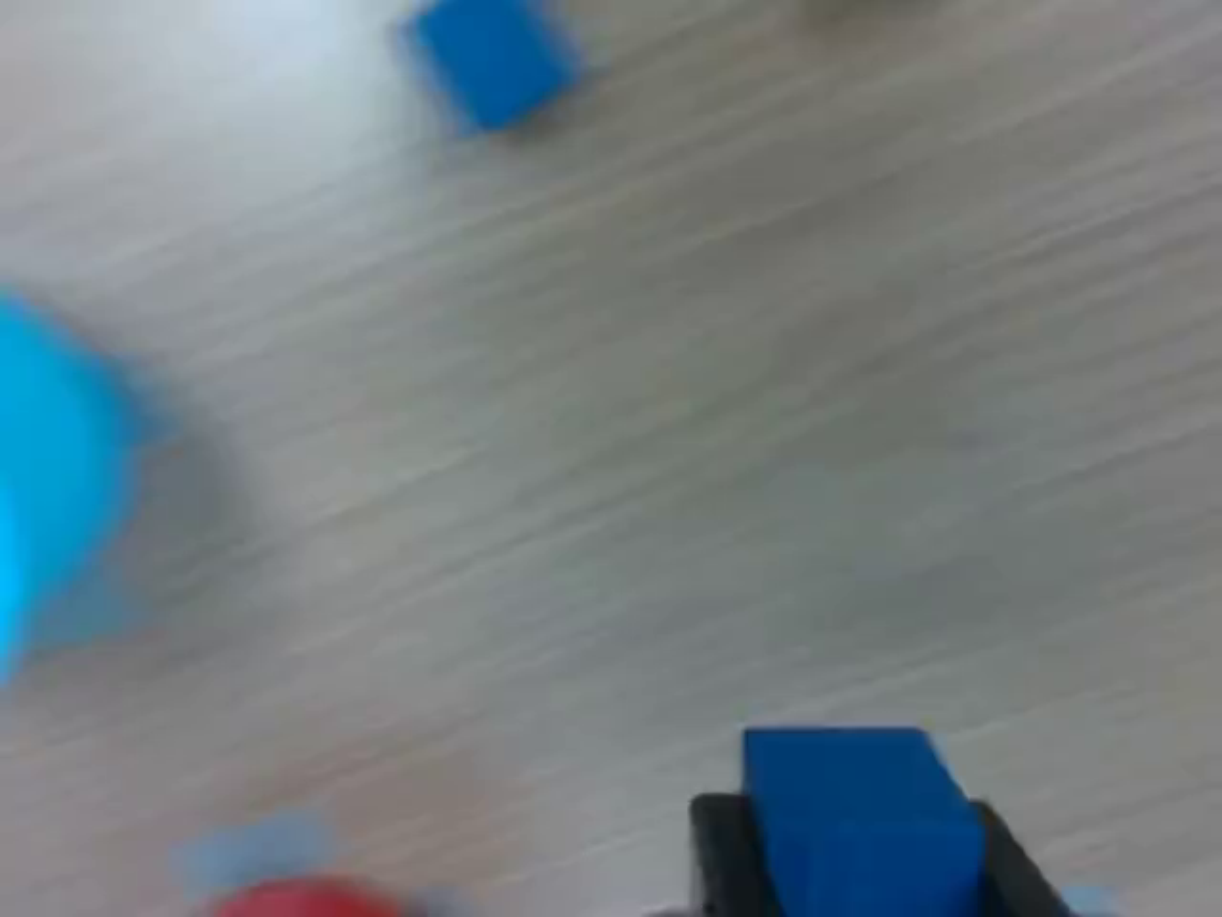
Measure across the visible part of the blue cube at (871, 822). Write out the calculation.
Actual span ≈ 2.6 cm
Endpoints: (757, 822), (978, 822)
Span in the image = 978 - 757 = 221 px
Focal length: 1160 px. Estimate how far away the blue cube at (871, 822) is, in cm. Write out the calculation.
Distance = focal length · actual span / span in the image = 1160 · 2.6 / 221 = 13.6 cm
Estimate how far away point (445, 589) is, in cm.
29.8
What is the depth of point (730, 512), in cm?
28.7
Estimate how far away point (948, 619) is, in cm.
29.3
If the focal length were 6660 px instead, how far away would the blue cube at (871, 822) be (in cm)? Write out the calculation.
Distance = focal length · actual span / span in the image = 6660 · 2.6 / 221 = 78.4 cm
